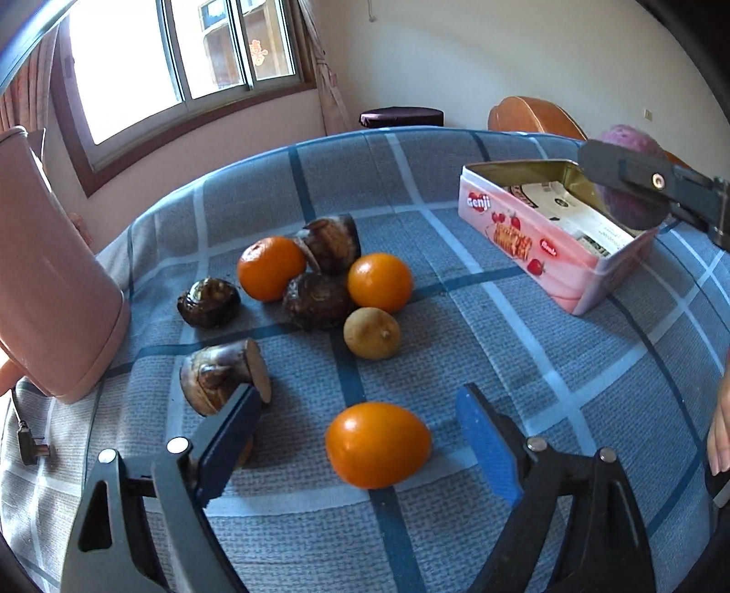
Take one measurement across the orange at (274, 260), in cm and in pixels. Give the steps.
Real span ≈ 4.4 cm
Edge pixels: (247, 293), (292, 240)
Span in pixels = √((292 - 247)² + (293 - 240)²) = 70 px
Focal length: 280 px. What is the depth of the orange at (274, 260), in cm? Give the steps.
Distance = focal length · real span / span in pixels = 280 · 4.4 / 70 = 17.6 cm
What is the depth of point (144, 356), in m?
0.153
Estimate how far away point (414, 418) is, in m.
0.102
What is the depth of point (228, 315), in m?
0.171
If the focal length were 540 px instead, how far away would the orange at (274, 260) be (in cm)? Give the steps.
Distance = focal length · real span / span in pixels = 540 · 4.4 / 70 = 33.9 cm
